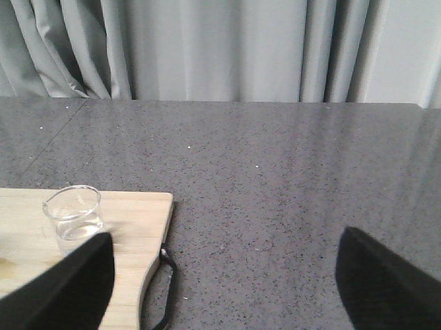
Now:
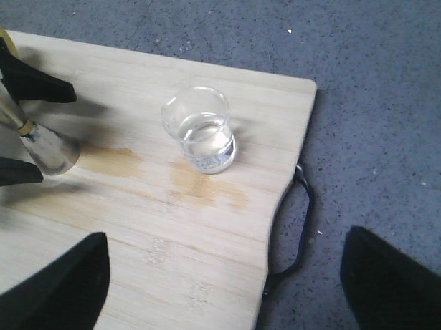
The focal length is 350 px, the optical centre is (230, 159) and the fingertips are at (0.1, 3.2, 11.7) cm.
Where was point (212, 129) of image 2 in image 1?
[88, 227]
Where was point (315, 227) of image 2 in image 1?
[181, 293]
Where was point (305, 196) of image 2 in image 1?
[170, 272]
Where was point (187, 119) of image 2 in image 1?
[65, 216]
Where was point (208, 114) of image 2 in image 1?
[84, 211]
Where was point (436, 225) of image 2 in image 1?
[269, 274]
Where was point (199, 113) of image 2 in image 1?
[76, 211]
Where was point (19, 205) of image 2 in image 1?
out of view
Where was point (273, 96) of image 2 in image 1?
[140, 205]
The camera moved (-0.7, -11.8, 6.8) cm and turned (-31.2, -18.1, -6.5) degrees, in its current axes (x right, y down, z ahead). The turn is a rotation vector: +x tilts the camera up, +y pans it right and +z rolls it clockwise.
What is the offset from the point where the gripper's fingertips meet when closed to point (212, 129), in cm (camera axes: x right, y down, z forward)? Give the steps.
In image 1: (88, 227)
Lens distortion: small
Without the rotation = (88, 227) rotated by (31.2, 18.1, 6.5) degrees = (208, 21)
Shift in y = 21 - 129 = -108 px
Pixels from centre = 21 - 159 = -138 px
Depth = (focal length * move down - pixels from centre * move ahead) / shift = (350 * (-11.8) - (-138) * 6.8) / (-108) = (-4130 - (-938.4)) / (-108) = -3191.6 / (-108) = 29.6 cm
Right of the camera = (x - centre x) * depth / focal length = (212 - 230) * 29.6 / 350 = -1.5 cm
Down from the camera = (y - centre y) * depth / focal length = (129 - 159) * 29.6 / 350 = -2.5 cm
Offset = (right, down, depth) - fingertips = (-1.5, -2.5, 29.6) - (0.1, 3.2, 11.7) = (-1.6, -5.7, 17.9) cm
Is that point where the fingertips would close? no
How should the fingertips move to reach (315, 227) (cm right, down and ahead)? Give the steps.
In image 1: (181, 293)
Lens distortion: small
Without the rotation = (181, 293) rotated by (31.2, 18.1, 6.5) degrees = (291, 95)
Shift in y = 95 - 227 = -132 px
Pixels from centre = 95 - 159 = -64 px
Depth = (focal length * move down - pixels from centre * move ahead) / shift = (350 * (-11.8) - (-64) * 6.8) / (-132) = (-4130 - (-435.2)) / (-132) = -3694.8 / (-132) = 28.0 cm
Right of the camera = (x - centre x) * depth / focal length = (315 - 230) * 28.0 / 350 = 6.8 cm
Down from the camera = (y - centre y) * depth / focal length = (227 - 159) * 28.0 / 350 = 5.4 cm
Offset = (right, down, depth) - fingertips = (6.8, 5.4, 28.0) - (0.1, 3.2, 11.7) = (6.7, 2.2, 16.3) cm
Is that point where the fingertips would close? no
